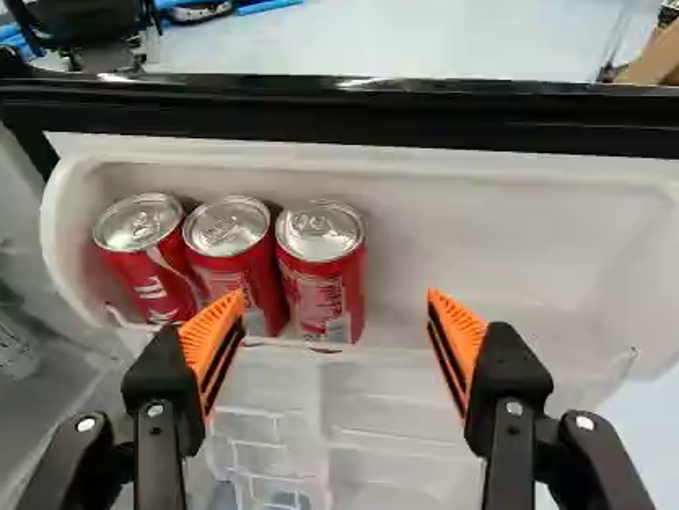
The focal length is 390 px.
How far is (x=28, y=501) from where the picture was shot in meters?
0.096

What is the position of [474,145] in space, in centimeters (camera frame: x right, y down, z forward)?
(7.4, -6.1, 21.2)

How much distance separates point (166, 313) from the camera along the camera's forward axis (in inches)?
10.50

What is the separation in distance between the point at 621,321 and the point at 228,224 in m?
0.255

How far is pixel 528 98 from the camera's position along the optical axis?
0.638 ft

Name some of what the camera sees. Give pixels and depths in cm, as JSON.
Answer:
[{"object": "door shelf", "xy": [530, 217], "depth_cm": 24.3}]

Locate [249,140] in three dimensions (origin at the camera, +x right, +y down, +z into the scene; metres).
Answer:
(-0.053, -0.068, 0.226)

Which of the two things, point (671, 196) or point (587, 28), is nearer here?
point (671, 196)

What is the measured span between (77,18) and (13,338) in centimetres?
159.5

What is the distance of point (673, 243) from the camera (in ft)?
0.689

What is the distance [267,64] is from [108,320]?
226.1 centimetres

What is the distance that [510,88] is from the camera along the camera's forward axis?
0.198m

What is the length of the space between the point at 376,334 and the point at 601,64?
2.436 meters

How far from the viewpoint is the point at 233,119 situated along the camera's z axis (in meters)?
0.218

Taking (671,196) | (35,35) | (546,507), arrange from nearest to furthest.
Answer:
(671,196) → (546,507) → (35,35)

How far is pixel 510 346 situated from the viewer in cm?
13.7

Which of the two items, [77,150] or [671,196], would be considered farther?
[77,150]

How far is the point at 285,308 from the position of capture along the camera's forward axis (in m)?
0.279
